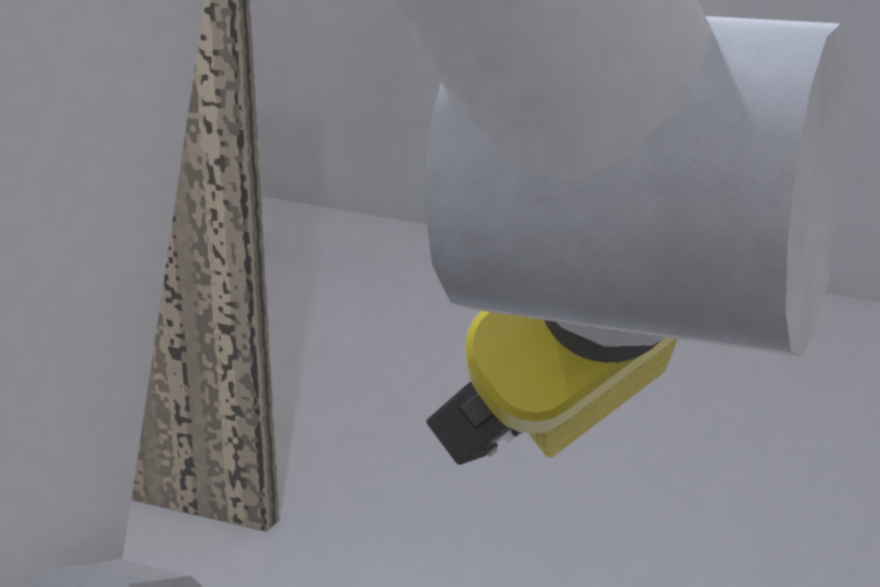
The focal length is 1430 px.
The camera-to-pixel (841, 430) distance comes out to 9.4 ft.
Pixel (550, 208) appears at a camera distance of 1.1 ft.
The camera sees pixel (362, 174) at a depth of 14.0 ft.
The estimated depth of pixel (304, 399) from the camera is 10.0 ft.
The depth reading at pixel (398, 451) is 9.2 ft.
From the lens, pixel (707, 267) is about 1.1 ft away.
